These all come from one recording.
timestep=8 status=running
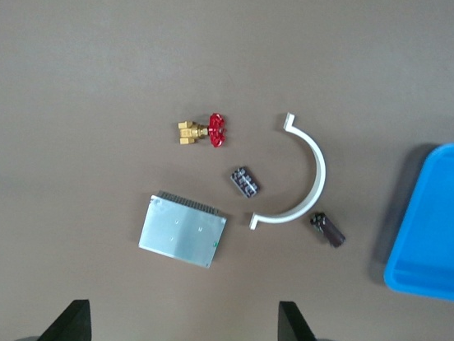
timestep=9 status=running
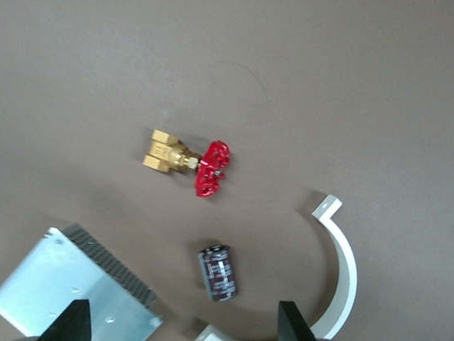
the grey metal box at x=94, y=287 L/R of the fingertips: Left
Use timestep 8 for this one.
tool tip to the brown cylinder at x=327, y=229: 436 millimetres
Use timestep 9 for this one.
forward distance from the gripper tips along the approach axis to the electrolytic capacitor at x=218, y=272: 132 millimetres
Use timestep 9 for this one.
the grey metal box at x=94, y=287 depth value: 286 millimetres
